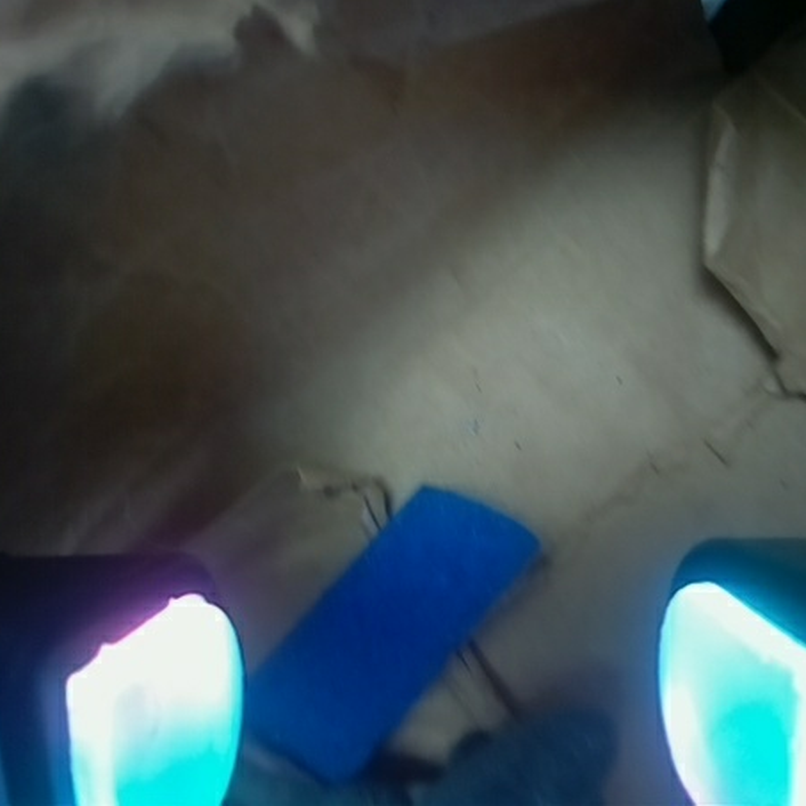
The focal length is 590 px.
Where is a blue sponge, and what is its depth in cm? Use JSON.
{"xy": [340, 682], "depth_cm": 12.3}
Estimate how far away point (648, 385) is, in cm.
14.3
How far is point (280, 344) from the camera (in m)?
0.143
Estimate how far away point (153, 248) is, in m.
0.106
